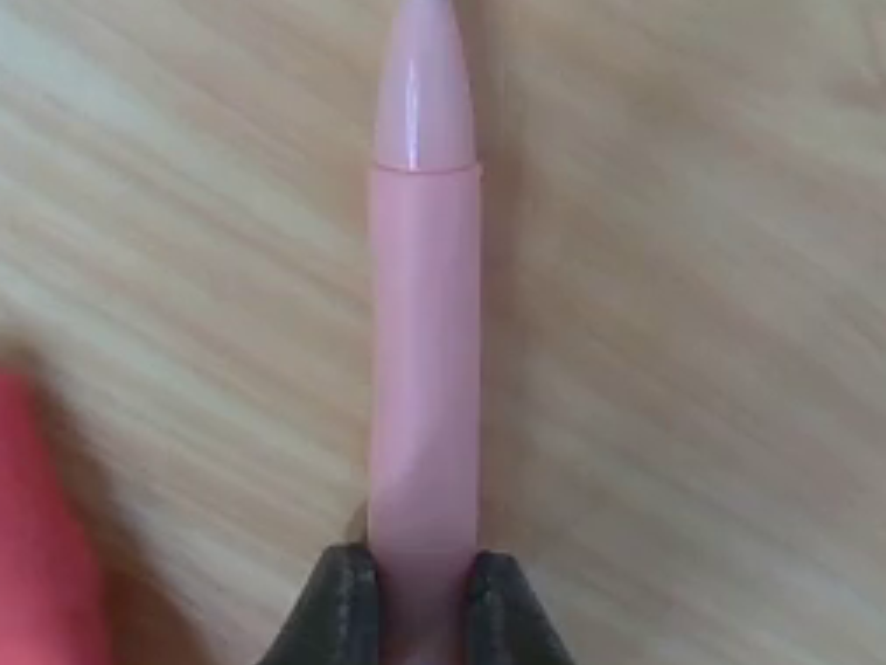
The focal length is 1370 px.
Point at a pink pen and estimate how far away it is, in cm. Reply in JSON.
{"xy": [421, 155], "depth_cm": 12.3}
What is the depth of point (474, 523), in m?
0.141
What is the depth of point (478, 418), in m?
0.139
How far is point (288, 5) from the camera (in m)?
0.127
